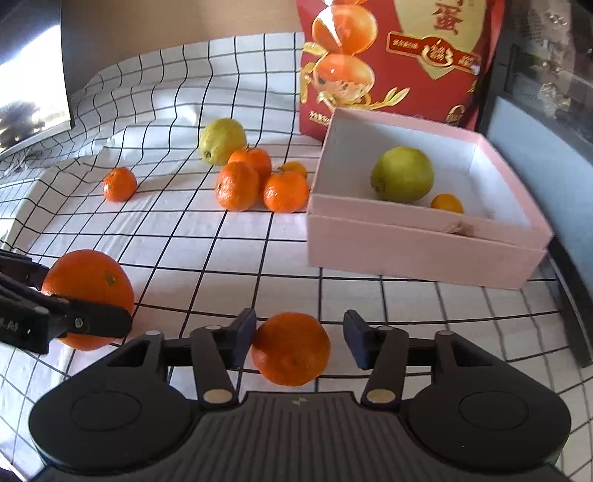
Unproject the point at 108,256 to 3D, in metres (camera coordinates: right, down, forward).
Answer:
(-0.120, 0.005, 0.142)

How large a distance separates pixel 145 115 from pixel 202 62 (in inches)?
5.15

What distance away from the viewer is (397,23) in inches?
8.60

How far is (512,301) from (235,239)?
0.823 ft

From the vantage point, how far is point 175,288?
0.655ft

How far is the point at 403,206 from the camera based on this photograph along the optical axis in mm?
160

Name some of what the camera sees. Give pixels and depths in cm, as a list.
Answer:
- green lemon [402, 174]: 23.5 cm
- tiny orange fruit [447, 203]: 22.8 cm
- small tangerine [291, 349]: 11.5 cm
- large orange [89, 282]: 12.1 cm
- pink box [408, 245]: 17.8 cm

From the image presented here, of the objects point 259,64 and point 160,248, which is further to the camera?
point 259,64

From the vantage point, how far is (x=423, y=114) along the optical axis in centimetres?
28.3

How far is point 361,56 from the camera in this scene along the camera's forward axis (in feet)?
0.857

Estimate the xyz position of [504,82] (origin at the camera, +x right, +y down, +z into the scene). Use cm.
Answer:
(30.6, -24.9, 26.6)

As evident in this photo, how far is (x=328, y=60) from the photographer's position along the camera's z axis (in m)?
0.285

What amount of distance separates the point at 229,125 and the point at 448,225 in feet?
0.852

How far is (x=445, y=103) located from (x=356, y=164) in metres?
0.140

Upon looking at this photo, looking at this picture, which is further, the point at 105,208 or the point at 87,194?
the point at 87,194

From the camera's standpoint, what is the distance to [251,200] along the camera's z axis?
0.245 m

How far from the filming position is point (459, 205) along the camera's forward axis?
0.225m

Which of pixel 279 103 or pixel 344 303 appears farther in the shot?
pixel 279 103
